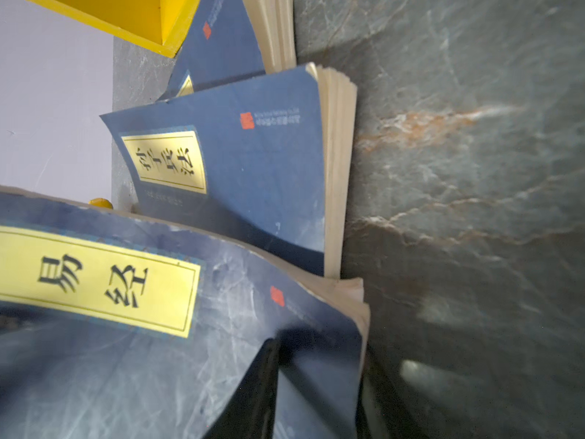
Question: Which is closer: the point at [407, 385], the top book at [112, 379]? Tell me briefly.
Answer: The point at [407, 385] is nearer.

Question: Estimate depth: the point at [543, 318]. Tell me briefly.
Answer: 57 mm from the camera.

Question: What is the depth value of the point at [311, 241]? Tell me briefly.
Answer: I'd estimate 85 mm.

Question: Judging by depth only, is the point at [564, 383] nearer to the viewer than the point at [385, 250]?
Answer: yes

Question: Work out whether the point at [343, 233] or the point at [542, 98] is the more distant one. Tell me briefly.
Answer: The point at [343, 233] is more distant.

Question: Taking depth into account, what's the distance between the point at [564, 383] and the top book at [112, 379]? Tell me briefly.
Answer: roughly 149 mm

